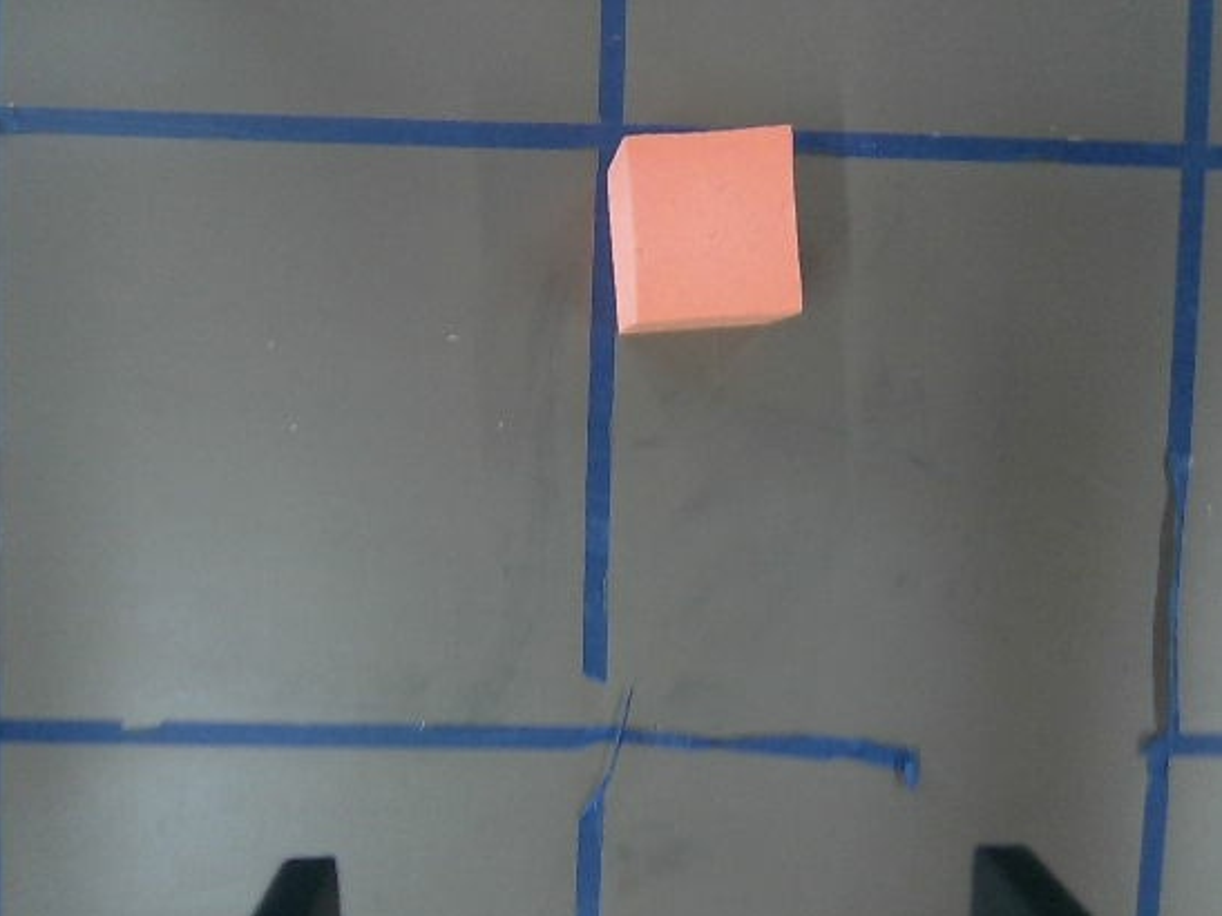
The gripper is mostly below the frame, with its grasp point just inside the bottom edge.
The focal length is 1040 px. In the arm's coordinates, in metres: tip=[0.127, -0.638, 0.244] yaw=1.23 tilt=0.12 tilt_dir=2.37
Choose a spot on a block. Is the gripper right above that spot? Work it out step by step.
Block: at (698, 202)
Spot straight below the gripper: (576, 650)
Gap right in the picture: about 0.042 m
Gap up in the picture: about 0.160 m
Picture right, in the arm's axes = (cos(yaw), sin(yaw)) = (cos(1.23), sin(1.23)) = (0.334, 0.942)
Picture up, in the arm's axes = (-sin(yaw), cos(yaw)) = (-0.942, 0.334)
Move = gap right * picture right + gap up * picture up = 0.042 * (0.334, 0.942) + 0.160 * (-0.942, 0.334) = (-0.137, 0.093) m
Target = tip + move = (0.127, -0.638) + (-0.137, 0.093) = (-0.010, -0.545) m
Length of the move = sqrt((-0.137)^2 + 0.093^2) = 0.166 m
Lined up (within 0.02 m)? 0.166 >= 0.02, so no
